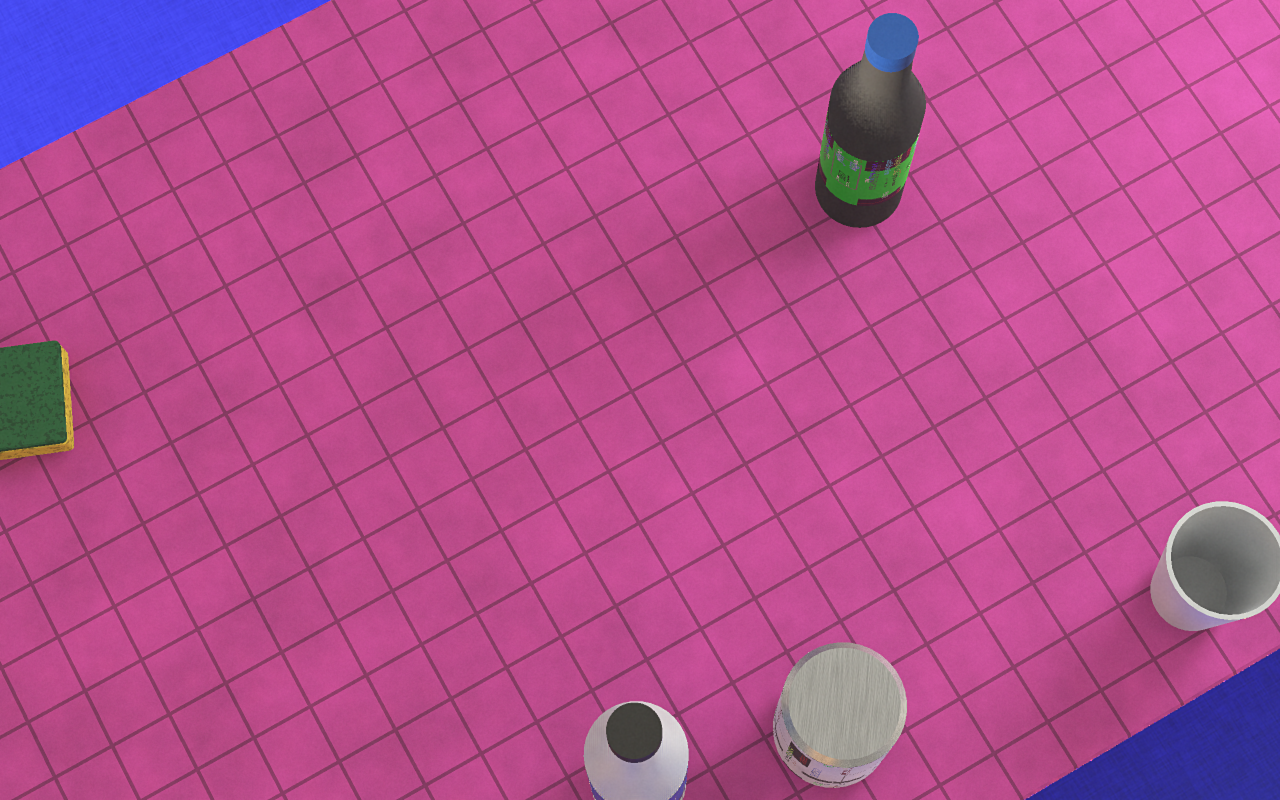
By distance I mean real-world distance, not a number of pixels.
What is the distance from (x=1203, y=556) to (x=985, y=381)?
18.1 cm

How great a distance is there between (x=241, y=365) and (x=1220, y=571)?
2.156 ft

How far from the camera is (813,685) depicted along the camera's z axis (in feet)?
4.215

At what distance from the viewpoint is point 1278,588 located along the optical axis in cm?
131.4

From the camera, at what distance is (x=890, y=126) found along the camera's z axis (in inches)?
52.67

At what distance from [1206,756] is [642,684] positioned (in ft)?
2.880

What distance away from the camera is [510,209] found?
4.890 ft

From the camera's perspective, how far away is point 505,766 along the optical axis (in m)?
1.382

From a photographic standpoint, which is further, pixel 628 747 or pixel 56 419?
pixel 56 419

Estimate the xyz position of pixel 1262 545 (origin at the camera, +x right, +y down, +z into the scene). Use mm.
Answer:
(383, 89, 1342)

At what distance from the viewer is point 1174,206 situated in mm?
1487

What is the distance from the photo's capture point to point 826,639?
55.26 inches

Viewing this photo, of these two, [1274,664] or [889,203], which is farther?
[1274,664]

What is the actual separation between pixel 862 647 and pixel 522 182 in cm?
41.7

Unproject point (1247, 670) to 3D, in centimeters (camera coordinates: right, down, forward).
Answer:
(58.4, 26.0, 209.6)

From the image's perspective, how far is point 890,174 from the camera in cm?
140.0

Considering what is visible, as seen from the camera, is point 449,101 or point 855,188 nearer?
point 855,188

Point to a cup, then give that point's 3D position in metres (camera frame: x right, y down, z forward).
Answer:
[1217,567], at (0.373, 0.108, 1.409)
